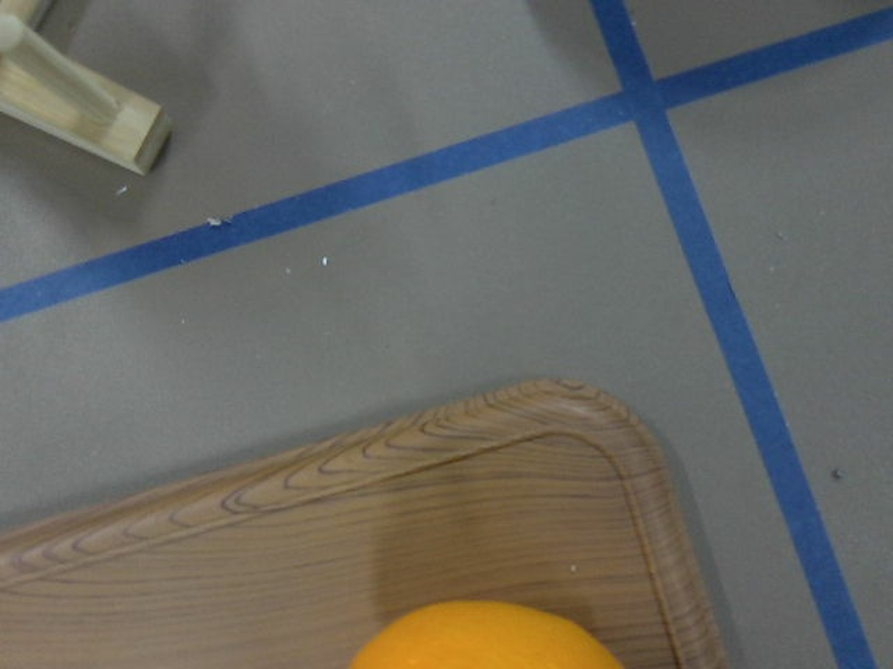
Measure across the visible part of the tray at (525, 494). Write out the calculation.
Actual size ≈ 17.4 cm
Edge pixels: (38, 524), (683, 524)
Size in pixels = 683 − 38 = 645 px
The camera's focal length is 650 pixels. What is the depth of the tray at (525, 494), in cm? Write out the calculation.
Depth = focal length × actual size ÷ size in pixels = 650 × 17.4 ÷ 645 = 17.5 cm
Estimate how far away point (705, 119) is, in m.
0.195
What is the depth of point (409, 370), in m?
0.189
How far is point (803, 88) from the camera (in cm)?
19.6
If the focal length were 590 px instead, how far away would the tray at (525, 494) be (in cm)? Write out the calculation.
Depth = focal length × actual size ÷ size in pixels = 590 × 17.4 ÷ 645 = 15.9 cm
